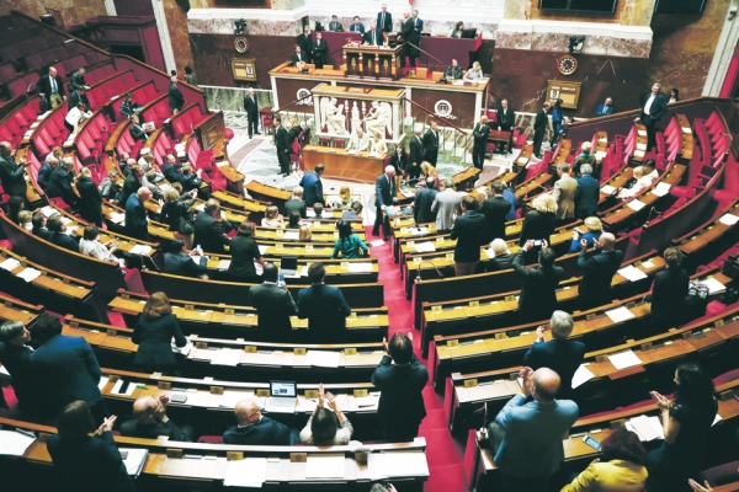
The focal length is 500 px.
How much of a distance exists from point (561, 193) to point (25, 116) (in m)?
10.8

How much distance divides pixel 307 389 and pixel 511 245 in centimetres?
339

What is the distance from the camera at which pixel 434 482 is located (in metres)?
3.74

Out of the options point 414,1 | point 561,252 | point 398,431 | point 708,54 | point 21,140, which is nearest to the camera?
point 398,431

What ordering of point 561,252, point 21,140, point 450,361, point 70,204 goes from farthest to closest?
point 21,140 > point 70,204 > point 561,252 > point 450,361

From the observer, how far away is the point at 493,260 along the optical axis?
530 centimetres

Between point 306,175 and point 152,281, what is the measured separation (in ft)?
12.0

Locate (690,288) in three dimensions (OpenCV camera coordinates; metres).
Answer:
(3.04, 0.40, 4.71)

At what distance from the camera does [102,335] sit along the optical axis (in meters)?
4.50

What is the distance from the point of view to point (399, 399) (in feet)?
11.1

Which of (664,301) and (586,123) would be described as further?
(586,123)

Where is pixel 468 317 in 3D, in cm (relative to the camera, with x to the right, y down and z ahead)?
(95, 69, 476)

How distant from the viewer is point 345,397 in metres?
3.90

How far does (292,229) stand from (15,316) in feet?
10.6

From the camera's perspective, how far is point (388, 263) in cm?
711

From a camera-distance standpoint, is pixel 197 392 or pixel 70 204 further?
pixel 70 204

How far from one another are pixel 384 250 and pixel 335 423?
4480 millimetres

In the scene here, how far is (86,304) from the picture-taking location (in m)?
5.00

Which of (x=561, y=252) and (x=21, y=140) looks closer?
(x=561, y=252)

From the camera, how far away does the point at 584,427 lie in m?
3.45

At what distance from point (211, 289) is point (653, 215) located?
5.85 metres

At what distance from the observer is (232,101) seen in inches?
611

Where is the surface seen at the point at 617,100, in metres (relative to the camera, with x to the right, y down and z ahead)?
(6.16, -3.62, 12.35)
